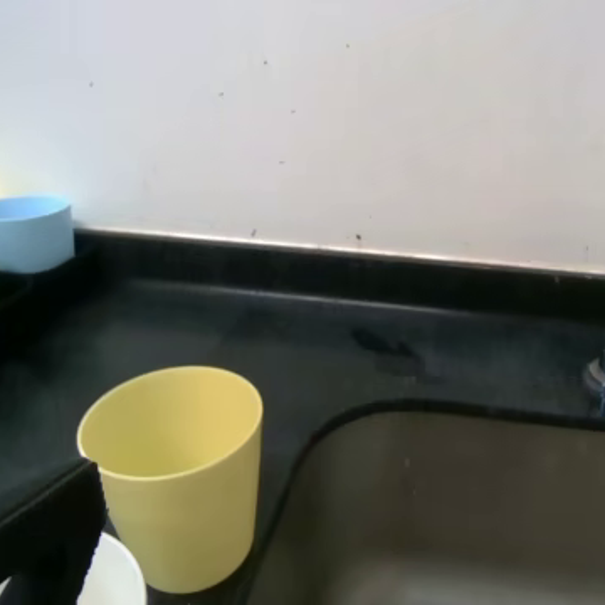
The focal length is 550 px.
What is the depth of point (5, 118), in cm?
50.7
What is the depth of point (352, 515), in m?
0.40
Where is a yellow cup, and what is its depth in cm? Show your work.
Position in the image: (167, 434)
Edge pixels: (147, 376), (235, 566)
Span in pixels = sqrt((235 - 147)^2 + (566 - 376)^2) = 209 px
Real span ≈ 9.9 cm
Distance from the camera = focal length * real span / span in pixels = 550 * 9.9 / 209 = 26.1 cm
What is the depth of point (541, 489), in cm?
40.0
